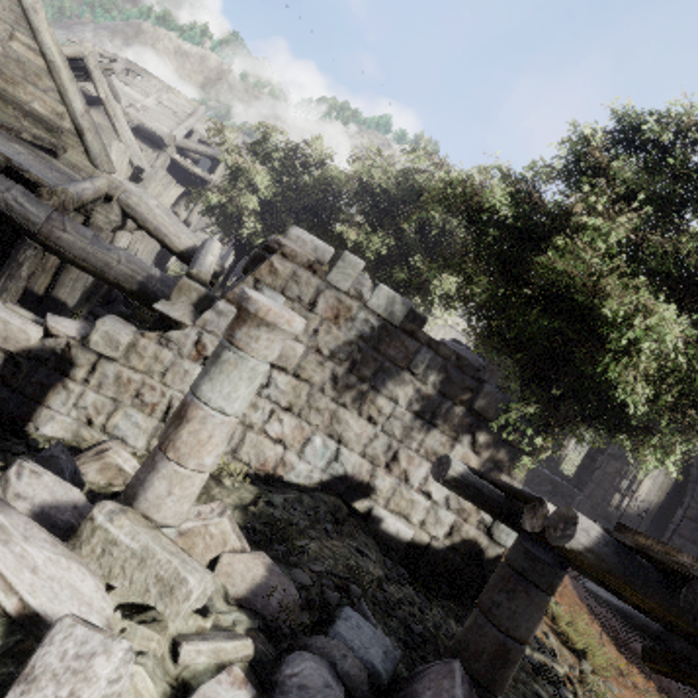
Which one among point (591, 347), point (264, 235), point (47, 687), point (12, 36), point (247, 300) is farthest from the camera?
point (264, 235)

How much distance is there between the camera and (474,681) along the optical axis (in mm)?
6170

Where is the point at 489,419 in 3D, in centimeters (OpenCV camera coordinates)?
(185, 89, 872)

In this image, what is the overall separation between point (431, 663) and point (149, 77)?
105 ft

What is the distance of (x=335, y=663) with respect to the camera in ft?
17.0

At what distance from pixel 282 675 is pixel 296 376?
3.85 m

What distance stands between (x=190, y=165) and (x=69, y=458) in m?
26.3

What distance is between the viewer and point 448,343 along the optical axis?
8.70 meters

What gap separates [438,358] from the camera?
848 cm

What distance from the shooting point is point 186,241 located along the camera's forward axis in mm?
11514

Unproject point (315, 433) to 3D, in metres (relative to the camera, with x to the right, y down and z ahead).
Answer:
(-0.45, 1.03, 8.20)

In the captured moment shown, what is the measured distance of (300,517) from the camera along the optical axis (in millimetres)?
7398

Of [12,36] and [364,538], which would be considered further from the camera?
[12,36]

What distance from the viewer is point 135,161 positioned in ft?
63.4

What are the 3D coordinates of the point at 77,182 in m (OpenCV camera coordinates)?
(-4.37, -2.67, 9.48)

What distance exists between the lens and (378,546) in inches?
326

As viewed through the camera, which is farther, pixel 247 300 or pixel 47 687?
pixel 247 300

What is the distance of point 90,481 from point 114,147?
38.8 feet

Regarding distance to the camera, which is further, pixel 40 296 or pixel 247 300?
pixel 40 296

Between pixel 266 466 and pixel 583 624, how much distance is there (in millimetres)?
6301

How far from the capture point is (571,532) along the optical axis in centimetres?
476

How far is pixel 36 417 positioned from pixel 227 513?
118 inches

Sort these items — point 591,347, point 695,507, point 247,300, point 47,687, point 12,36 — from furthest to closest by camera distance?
point 695,507 → point 12,36 → point 591,347 → point 247,300 → point 47,687
